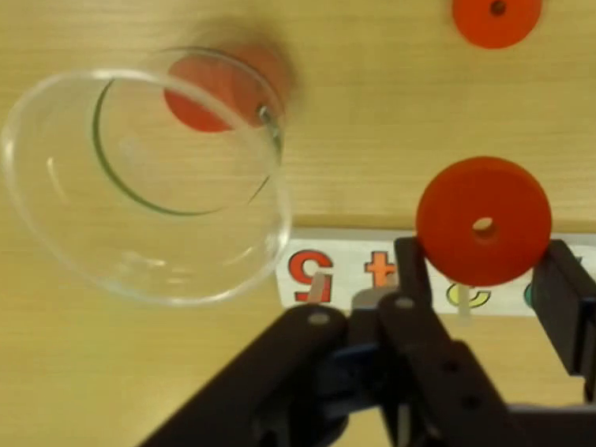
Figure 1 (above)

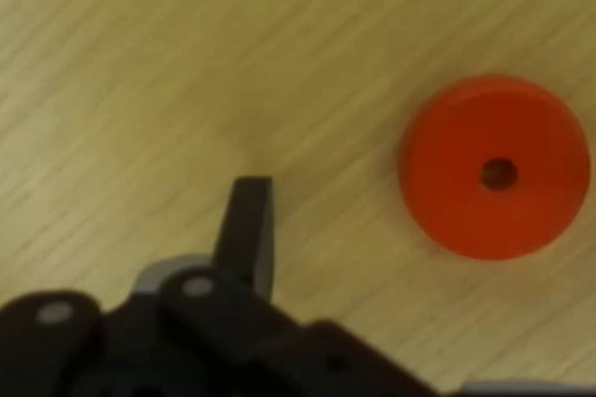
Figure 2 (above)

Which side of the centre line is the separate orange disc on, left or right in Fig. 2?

right

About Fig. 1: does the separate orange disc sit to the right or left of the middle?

right

